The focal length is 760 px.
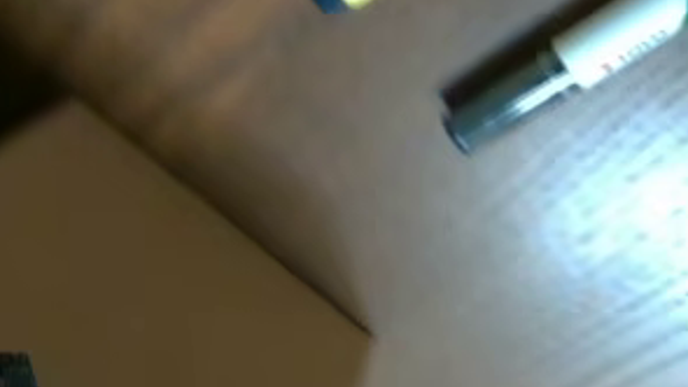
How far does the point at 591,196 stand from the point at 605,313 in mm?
42

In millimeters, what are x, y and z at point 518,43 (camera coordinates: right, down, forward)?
(50, -43, 211)

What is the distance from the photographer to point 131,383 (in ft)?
0.643

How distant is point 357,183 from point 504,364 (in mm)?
82

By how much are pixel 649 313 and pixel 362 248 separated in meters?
0.094

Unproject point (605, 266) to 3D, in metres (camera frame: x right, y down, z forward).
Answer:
(0.082, 0.023, 0.237)

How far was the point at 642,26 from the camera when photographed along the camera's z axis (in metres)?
0.187

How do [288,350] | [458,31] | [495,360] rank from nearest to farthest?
[458,31] < [288,350] < [495,360]

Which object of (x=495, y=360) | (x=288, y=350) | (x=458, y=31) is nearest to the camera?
(x=458, y=31)

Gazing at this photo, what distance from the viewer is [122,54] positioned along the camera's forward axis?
243 millimetres

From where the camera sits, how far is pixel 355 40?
0.728ft

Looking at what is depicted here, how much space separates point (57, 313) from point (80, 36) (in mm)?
95

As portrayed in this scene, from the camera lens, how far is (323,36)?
0.733 ft

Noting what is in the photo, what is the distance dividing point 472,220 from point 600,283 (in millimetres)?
45

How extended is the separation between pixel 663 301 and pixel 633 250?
0.021 meters

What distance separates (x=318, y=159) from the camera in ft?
0.798

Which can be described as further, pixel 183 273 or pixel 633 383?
pixel 633 383

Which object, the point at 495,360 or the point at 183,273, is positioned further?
the point at 495,360

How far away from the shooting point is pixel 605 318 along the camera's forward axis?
24.6 centimetres

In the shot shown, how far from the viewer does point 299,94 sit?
0.768 ft

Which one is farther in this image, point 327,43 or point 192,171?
point 192,171

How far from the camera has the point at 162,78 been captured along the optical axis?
24.3 cm

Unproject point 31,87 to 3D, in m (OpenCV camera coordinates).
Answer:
(-0.106, -0.036, 0.257)
